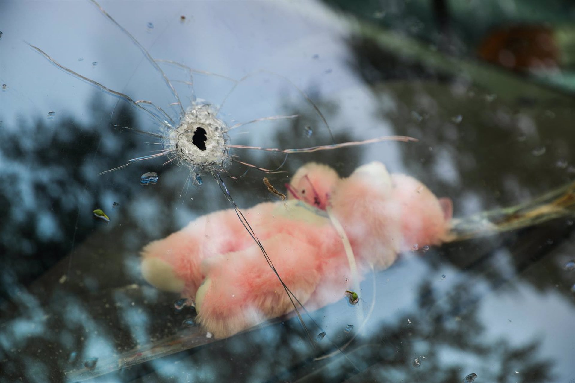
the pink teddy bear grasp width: 9.5 centimetres
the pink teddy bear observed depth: 41.5 centimetres
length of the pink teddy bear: 23.0 centimetres
